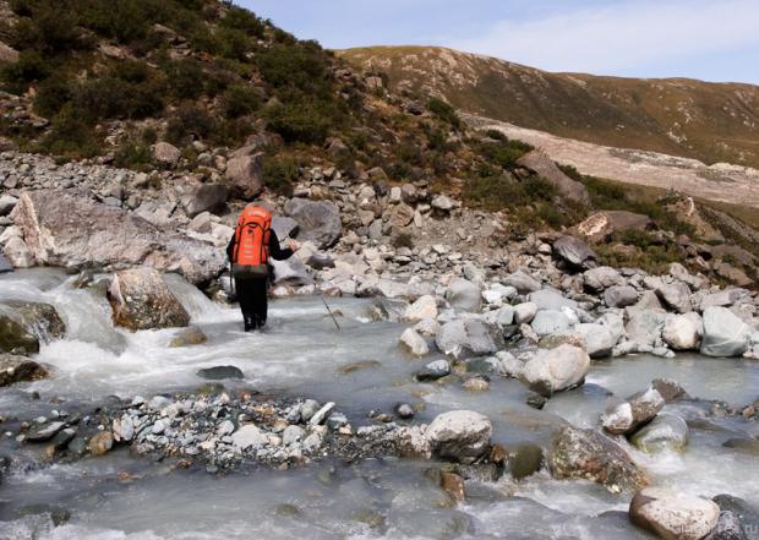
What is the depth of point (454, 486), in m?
5.953
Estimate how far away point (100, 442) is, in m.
6.391
